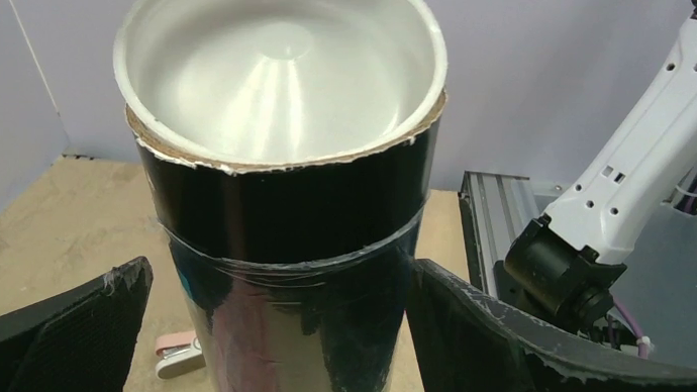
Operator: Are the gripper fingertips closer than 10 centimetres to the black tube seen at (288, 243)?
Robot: Yes
